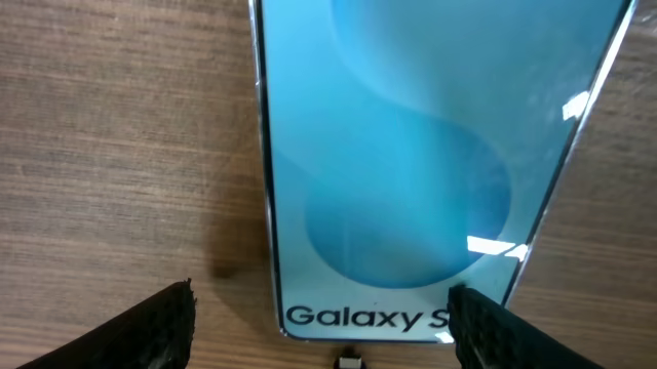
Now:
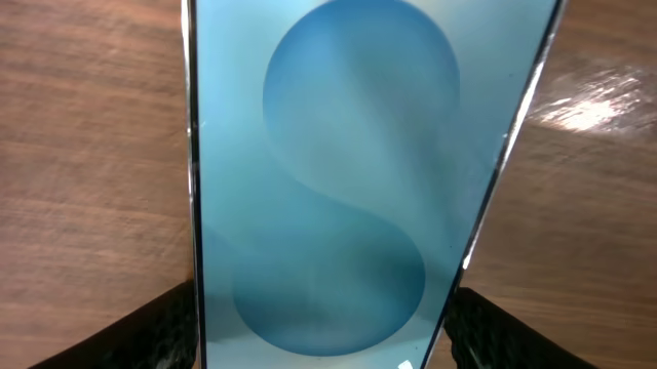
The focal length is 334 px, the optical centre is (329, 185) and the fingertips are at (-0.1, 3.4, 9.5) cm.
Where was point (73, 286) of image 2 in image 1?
[123, 223]
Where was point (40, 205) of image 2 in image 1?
[87, 140]
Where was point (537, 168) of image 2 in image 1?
[613, 88]
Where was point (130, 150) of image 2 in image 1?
[171, 78]
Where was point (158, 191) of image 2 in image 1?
[200, 123]
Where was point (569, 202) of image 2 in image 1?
[646, 128]
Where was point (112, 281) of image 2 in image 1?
[159, 218]
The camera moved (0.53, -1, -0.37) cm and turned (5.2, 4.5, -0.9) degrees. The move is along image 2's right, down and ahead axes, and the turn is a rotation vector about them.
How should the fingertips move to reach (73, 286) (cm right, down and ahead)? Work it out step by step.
In image 1: (123, 223)
Lens distortion: small
Without the rotation = (123, 223) rotated by (-5.2, -4.5, 0.9) degrees = (81, 253)
Disparity in y = 253 - 286 = -33 px
Pixels from centre = 253 - 185 = 68 px
Depth = (focal length * move down - pixels from centre * move ahead) / disparity = (334 * (-1) - 68 * (-0.37)) / (-33) = (-334 - (-25.16)) / (-33) = -308.84 / (-33) = 9.4 cm
Right of the camera = (x - centre x) * depth / focal length = (73 - 329) * 9.4 / 334 = -7.2 cm
Down from the camera = (y - centre y) * depth / focal length = (286 - 185) * 9.4 / 334 = 2.8 cm
Offset = (right, down, depth) - fingertips = (-7.2, 2.8, 9.4) - (-0.1, 3.4, 9.5) = (-7.1, -0.6, -0.1) cm
Would the fingertips close on that exact spot? no
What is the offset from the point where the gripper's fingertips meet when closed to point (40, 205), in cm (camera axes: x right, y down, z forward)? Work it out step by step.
In image 1: (87, 140)
Lens distortion: small
Without the rotation = (87, 140) rotated by (-5.2, -4.5, 0.9) degrees = (48, 165)
Disparity in y = 165 - 205 = -40 px
Pixels from centre = 165 - 185 = -20 px
Depth = (focal length * move down - pixels from centre * move ahead) / disparity = (334 * (-1) - (-20) * (-0.37)) / (-40) = (-334 - 7.4) / (-40) = -341.4 / (-40) = 8.5 cm
Right of the camera = (x - centre x) * depth / focal length = (40 - 329) * 8.5 / 334 = -7.4 cm
Down from the camera = (y - centre y) * depth / focal length = (205 - 185) * 8.5 / 334 = 0.5 cm
Offset = (right, down, depth) - fingertips = (-7.4, 0.5, 8.5) - (-0.1, 3.4, 9.5) = (-7.3, -2.9, -1.0) cm
Would the fingertips close on that exact spot? no
